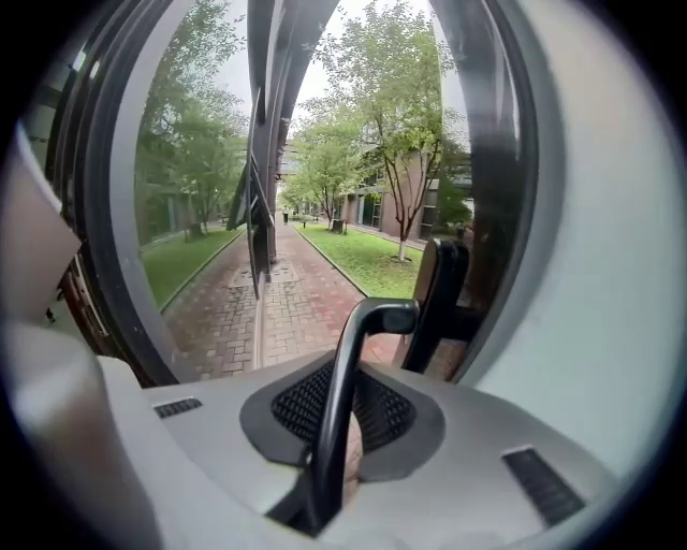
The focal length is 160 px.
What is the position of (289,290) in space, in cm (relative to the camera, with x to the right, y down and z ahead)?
(-88.4, 29.6, 249.2)

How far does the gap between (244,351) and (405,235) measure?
13.413 ft

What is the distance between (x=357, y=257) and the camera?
14.054 ft

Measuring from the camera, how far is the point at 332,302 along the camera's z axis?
2.26 metres

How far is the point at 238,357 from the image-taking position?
1.19m

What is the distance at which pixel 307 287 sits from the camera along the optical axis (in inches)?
103.58

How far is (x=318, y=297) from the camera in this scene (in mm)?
2377

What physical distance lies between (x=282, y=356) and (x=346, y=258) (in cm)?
309.3

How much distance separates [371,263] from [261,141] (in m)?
3.25

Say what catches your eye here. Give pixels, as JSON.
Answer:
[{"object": "black upright mount", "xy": [441, 301]}, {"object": "black round-bar lever handle", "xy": [341, 387]}]

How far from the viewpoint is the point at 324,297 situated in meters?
2.39

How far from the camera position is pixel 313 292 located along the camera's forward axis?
2.48 meters

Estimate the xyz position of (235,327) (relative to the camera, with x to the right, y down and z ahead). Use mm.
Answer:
(-1195, 605, 1519)

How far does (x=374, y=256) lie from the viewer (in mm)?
4399
